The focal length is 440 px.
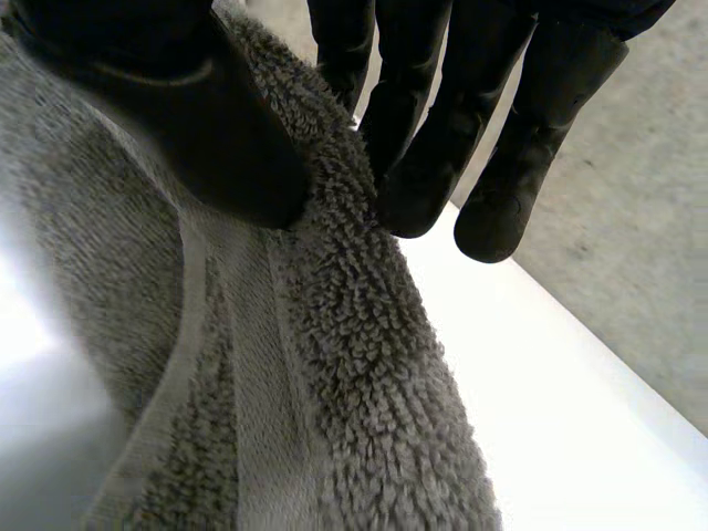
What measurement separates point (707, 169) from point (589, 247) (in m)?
0.158

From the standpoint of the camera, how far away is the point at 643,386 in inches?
22.00

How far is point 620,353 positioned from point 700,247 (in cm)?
16.8

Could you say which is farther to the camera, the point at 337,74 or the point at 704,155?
the point at 704,155

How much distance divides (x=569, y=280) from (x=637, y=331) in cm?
10.7

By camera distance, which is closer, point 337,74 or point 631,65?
point 337,74

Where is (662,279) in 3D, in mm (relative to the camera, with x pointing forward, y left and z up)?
(561, -405, -23)

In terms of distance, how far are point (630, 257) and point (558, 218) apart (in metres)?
0.104

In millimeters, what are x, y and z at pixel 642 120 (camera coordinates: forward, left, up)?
(554, -375, 182)

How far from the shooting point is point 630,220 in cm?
57.3

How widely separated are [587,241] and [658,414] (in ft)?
0.756

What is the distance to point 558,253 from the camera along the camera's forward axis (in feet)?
2.044

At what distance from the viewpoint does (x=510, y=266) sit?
23.98 inches

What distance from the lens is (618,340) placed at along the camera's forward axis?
59.4cm

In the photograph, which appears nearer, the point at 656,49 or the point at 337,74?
the point at 337,74

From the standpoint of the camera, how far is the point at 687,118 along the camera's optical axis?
53.0cm

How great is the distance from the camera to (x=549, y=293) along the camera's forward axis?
2.074 feet

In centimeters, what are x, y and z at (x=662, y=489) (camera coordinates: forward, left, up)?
(39.7, -28.7, -20.9)

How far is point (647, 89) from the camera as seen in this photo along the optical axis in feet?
1.795

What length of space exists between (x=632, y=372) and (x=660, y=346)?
0.050 meters

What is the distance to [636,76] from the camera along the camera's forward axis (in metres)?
0.552
